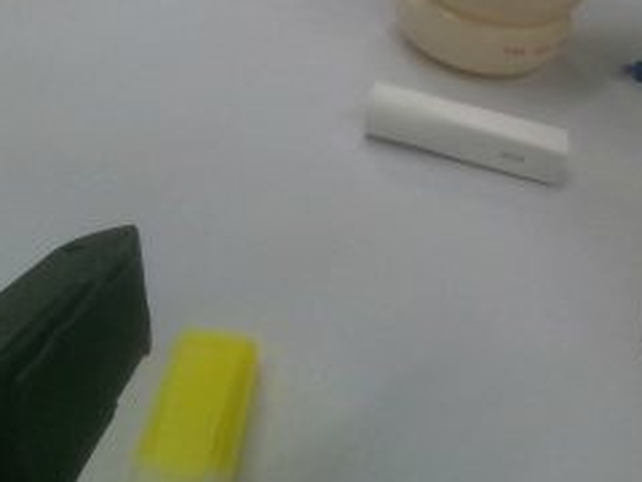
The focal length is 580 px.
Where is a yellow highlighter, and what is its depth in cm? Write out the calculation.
Location: (191, 429)
Edge pixels: (145, 426), (238, 451)
Size in the image = sqrt((238 - 145)^2 + (451 - 426)^2) = 96 px
Actual size: about 2.4 cm
Distance = focal length * actual size / size in the image = 580 * 2.4 / 96 = 14.5 cm
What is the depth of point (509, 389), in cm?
17.8
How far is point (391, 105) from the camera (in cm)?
25.6
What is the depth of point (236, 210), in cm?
22.4
